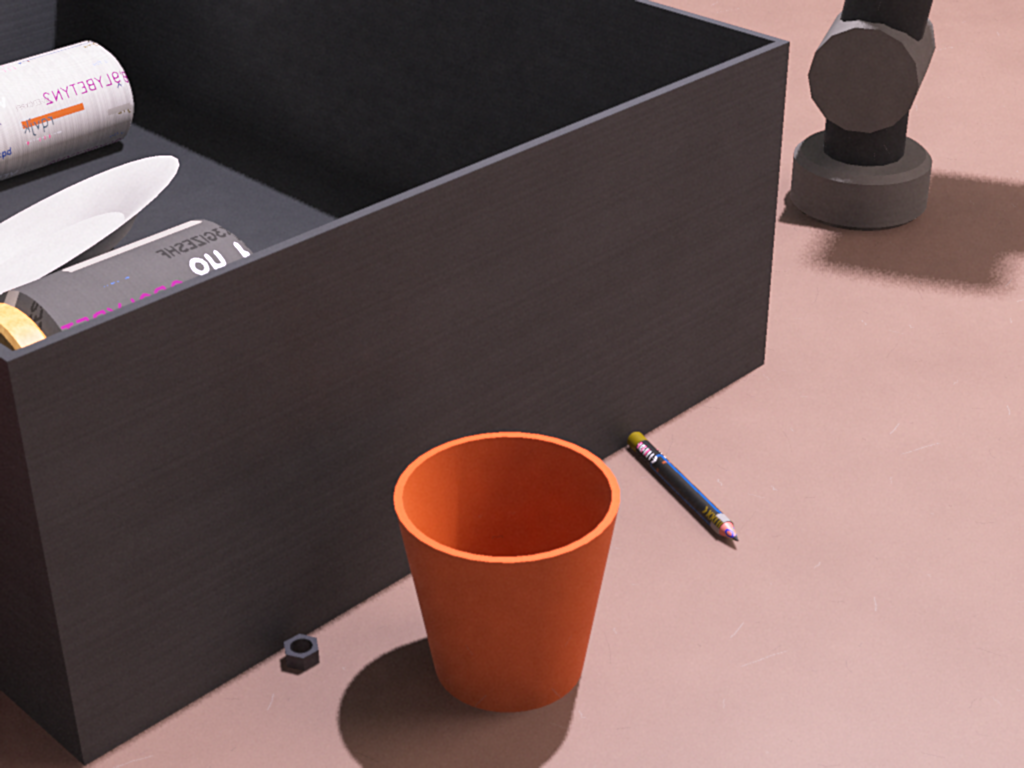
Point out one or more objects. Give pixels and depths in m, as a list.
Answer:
- cup (507, 604): 0.591 m

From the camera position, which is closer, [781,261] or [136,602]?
[136,602]

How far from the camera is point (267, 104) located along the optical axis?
1.070m

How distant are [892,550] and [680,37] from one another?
26.5 cm

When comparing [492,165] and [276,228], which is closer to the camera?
[492,165]

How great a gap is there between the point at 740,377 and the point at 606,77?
0.166 metres

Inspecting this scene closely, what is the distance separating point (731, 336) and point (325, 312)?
27.0 centimetres

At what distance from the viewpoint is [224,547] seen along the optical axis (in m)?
0.617

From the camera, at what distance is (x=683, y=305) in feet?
2.546

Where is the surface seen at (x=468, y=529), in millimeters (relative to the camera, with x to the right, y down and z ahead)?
(-17, 57, 656)

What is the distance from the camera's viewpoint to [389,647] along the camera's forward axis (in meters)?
0.662

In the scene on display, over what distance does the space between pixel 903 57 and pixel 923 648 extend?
0.390 meters

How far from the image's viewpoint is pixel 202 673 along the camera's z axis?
2.079 ft

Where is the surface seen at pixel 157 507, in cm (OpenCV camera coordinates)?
(-12.4, 4.3, 58.6)

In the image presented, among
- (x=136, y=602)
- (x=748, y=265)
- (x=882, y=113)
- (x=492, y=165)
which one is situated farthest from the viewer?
(x=882, y=113)

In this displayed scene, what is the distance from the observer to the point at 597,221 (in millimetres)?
706

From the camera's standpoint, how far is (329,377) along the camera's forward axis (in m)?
0.624

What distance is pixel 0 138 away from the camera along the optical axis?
3.294ft
